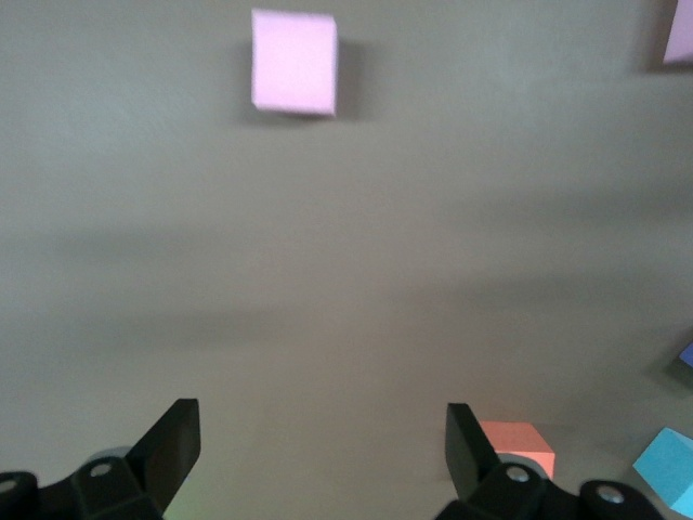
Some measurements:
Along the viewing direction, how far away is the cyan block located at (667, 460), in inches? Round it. It's roughly 17 inches from the lens.
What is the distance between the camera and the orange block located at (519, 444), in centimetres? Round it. The orange block located at (519, 444) sits about 42 centimetres away.
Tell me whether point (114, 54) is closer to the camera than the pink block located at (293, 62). nope
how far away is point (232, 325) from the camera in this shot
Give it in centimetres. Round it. Approximately 42 centimetres.
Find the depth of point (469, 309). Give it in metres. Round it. Looks like 0.42 metres.
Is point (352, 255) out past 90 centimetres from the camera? nope
